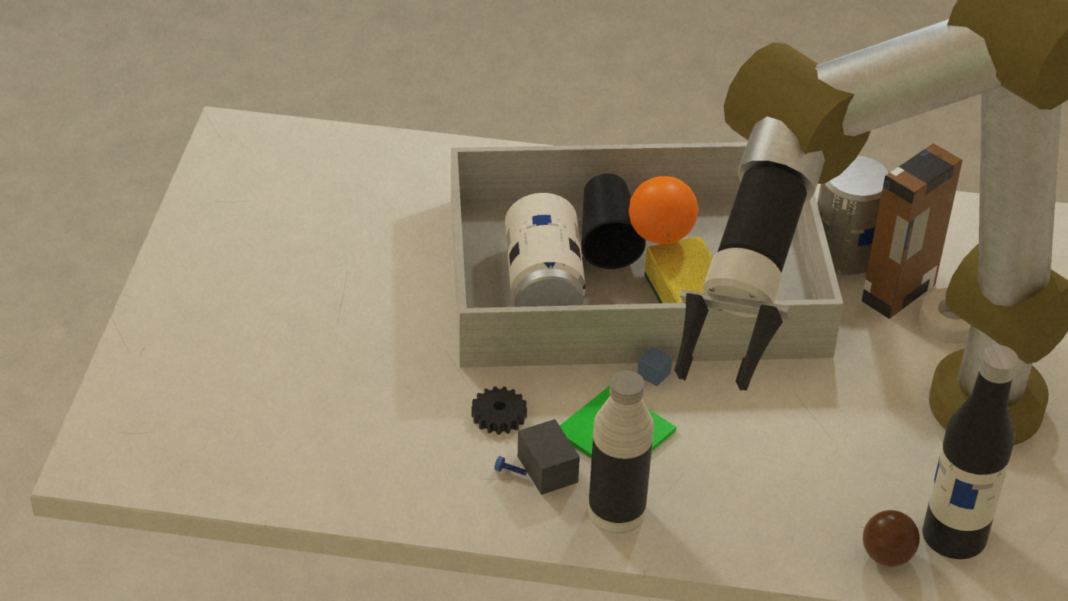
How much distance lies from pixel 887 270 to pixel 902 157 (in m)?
1.487

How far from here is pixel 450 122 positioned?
11.575ft

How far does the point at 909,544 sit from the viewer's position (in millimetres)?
1804

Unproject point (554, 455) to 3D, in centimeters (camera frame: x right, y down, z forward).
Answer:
(2.0, 14.5, 187.6)

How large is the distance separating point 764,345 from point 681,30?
7.340 ft

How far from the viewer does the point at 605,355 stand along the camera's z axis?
2.011 meters

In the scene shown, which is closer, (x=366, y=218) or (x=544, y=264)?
(x=544, y=264)

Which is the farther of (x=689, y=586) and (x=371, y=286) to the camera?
(x=371, y=286)

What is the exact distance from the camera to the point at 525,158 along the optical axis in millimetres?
2157

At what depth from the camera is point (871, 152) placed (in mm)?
3496

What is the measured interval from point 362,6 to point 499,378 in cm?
191.4

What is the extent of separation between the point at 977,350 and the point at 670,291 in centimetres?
31.7

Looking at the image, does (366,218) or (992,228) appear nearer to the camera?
(992,228)

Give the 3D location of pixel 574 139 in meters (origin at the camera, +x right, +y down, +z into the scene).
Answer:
(0.070, -0.282, 3.502)

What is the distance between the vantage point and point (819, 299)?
2063 millimetres

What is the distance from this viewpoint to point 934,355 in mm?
2041

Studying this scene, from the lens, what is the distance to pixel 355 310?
2067 millimetres
